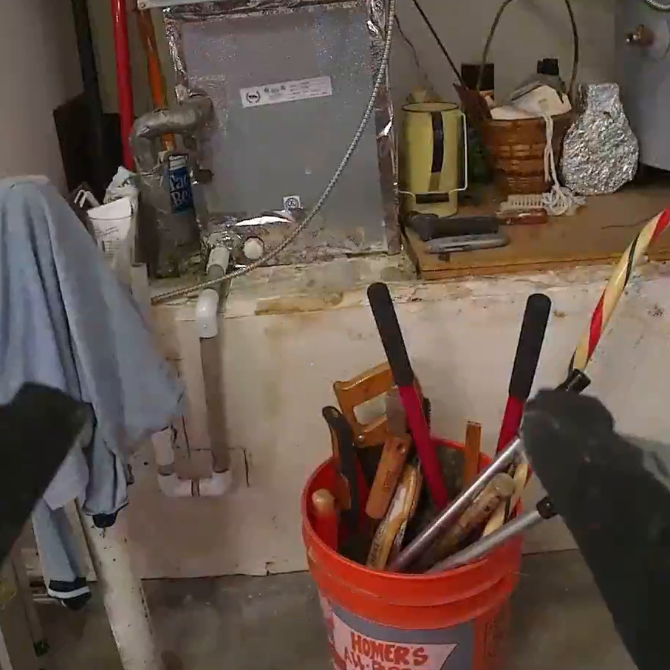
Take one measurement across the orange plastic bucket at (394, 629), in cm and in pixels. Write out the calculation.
Physical size ~ 27.3 cm
Edge pixels: (308, 564), (508, 603)
Apparent size = sqrt((508 - 308)**2 + (603 - 564)**2) = 204 px
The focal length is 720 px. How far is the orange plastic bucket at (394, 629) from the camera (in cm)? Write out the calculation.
Depth = focal length * physical size / apparent size = 720 * 27.3 / 204 = 96.4 cm
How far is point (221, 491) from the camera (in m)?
1.228
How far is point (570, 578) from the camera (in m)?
1.247
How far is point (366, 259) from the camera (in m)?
1.255
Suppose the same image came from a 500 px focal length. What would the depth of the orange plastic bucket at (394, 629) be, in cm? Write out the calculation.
Depth = focal length * physical size / apparent size = 500 * 27.3 / 204 = 66.9 cm
